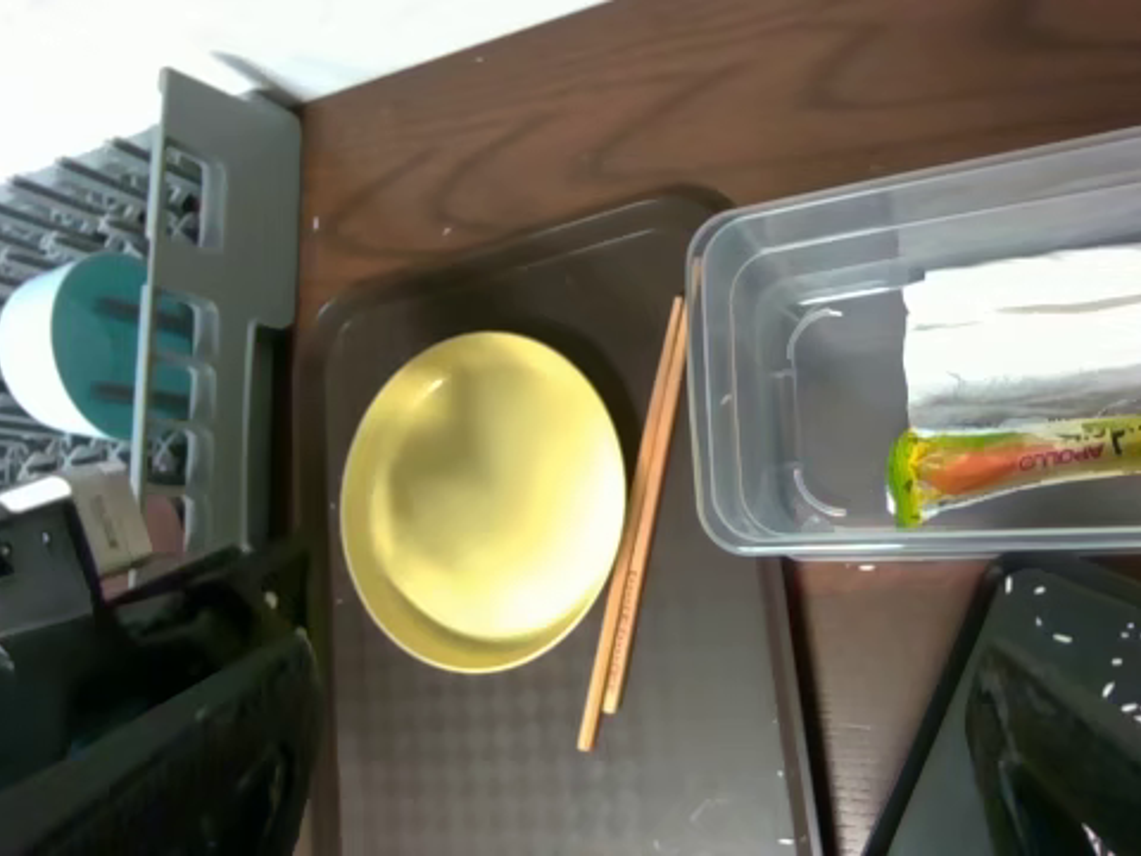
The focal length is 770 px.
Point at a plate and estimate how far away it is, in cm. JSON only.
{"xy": [486, 467], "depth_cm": 44.4}
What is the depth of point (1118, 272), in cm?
31.0
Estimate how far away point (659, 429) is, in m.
0.405
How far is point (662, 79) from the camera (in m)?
0.440
